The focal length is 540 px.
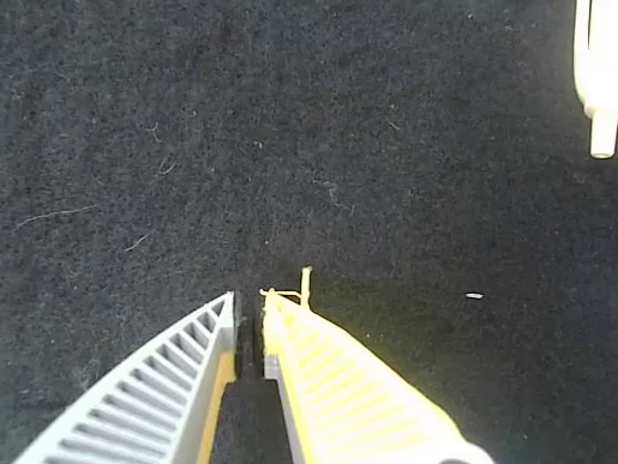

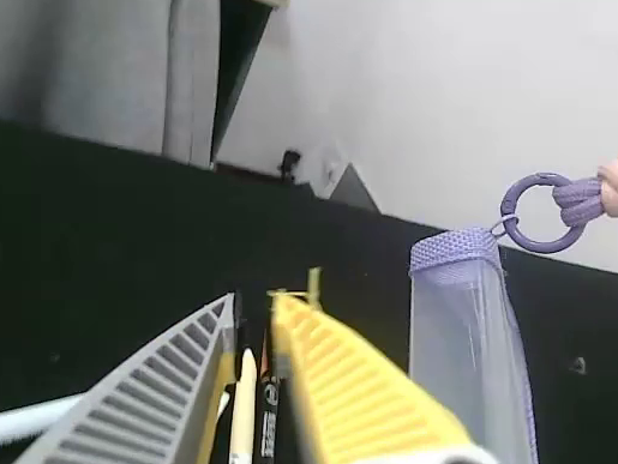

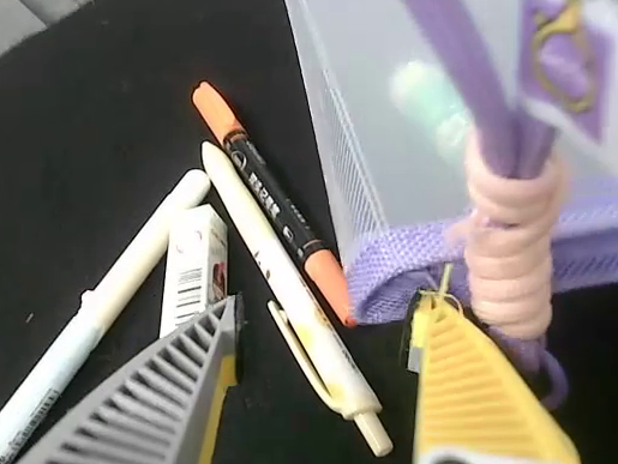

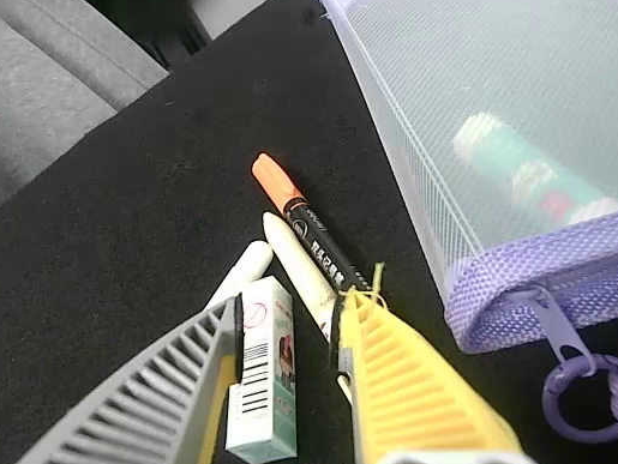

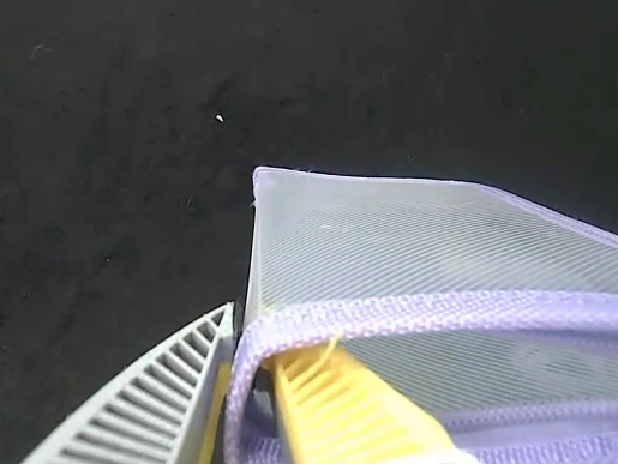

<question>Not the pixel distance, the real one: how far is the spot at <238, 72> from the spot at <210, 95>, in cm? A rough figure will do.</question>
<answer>approximately 2cm</answer>
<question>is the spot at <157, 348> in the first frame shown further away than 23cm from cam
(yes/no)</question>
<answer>no</answer>
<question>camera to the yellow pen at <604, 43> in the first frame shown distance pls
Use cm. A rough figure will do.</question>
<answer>approximately 14cm</answer>
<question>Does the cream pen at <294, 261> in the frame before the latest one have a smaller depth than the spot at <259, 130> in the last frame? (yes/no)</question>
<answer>yes</answer>
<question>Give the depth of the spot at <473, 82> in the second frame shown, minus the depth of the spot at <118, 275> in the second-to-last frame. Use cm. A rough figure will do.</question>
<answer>83cm</answer>
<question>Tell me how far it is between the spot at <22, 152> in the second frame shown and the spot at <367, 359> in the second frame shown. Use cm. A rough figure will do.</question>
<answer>approximately 38cm</answer>
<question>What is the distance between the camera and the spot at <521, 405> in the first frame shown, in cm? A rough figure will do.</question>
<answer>approximately 14cm</answer>
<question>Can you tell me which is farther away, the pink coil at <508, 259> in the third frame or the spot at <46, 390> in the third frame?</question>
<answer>the spot at <46, 390> in the third frame</answer>
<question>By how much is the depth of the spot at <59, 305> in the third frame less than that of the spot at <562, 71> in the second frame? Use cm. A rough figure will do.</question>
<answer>71cm</answer>
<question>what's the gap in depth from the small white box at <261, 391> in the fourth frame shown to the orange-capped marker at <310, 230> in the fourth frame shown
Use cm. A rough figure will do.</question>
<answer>approximately 4cm</answer>
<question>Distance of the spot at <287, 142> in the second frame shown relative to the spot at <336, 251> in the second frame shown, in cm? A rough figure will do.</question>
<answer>approximately 135cm</answer>
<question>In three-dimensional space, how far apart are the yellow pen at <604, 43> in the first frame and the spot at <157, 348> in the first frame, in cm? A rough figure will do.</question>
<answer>approximately 13cm</answer>
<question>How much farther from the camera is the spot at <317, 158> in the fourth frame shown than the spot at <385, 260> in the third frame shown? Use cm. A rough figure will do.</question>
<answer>13cm</answer>
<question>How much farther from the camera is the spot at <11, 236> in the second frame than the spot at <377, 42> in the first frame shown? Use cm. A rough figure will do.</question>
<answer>18cm</answer>
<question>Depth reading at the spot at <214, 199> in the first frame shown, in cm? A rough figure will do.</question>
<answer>approximately 14cm</answer>
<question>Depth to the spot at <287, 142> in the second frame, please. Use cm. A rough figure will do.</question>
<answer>approximately 176cm</answer>
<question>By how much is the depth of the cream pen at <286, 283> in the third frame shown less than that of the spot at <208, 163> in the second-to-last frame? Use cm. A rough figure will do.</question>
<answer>12cm</answer>
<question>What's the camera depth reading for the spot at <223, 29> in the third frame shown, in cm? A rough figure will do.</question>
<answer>approximately 30cm</answer>
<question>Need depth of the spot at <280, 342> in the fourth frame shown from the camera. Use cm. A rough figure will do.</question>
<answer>approximately 18cm</answer>
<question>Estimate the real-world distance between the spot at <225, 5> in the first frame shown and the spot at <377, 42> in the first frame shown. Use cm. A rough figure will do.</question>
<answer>approximately 4cm</answer>
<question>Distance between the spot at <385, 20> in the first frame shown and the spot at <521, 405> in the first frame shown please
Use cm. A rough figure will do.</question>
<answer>approximately 11cm</answer>
